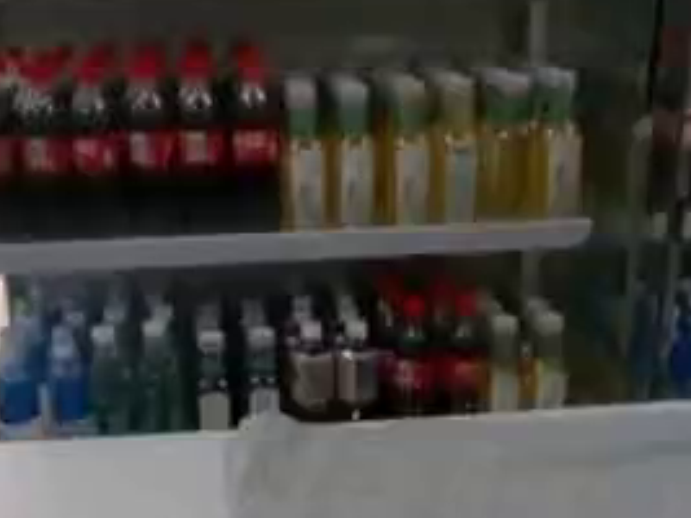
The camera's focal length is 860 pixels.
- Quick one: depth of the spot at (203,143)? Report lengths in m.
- 1.16 m
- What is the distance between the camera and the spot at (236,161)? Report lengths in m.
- 1.18 m
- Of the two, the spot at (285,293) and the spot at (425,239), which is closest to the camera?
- The spot at (425,239)
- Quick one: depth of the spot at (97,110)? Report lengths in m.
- 1.14 m
